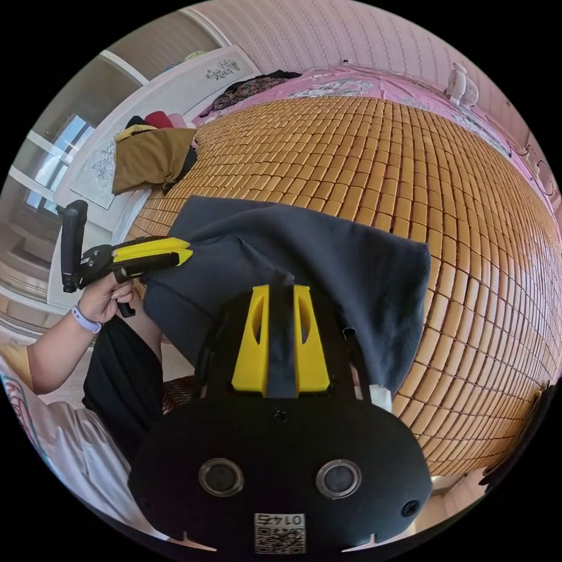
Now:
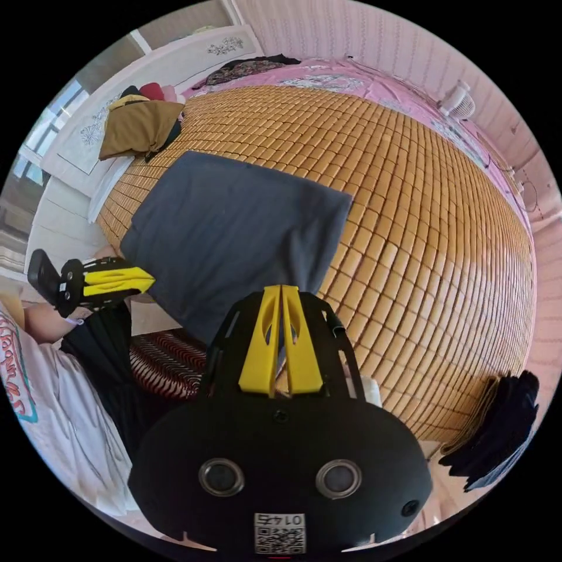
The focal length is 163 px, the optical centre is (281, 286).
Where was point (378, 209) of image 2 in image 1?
[453, 234]
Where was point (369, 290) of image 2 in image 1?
[455, 341]
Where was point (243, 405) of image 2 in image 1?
on the gripper
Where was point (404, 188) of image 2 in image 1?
[467, 201]
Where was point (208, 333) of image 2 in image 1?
hidden
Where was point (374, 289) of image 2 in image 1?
[460, 339]
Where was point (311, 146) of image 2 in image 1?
[355, 158]
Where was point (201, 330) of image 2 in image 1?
hidden
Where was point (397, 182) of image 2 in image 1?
[459, 195]
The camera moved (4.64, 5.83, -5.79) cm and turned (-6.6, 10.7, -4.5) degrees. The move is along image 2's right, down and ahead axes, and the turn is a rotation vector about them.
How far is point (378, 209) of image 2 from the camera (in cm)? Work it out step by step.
In image 1: (453, 234)
Lens distortion: too large to triangulate
Depth by eye ≈ 23.0 cm
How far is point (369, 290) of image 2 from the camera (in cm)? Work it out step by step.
In image 1: (455, 341)
Lens distortion: too large to triangulate
Depth by eye ≈ 22.0 cm
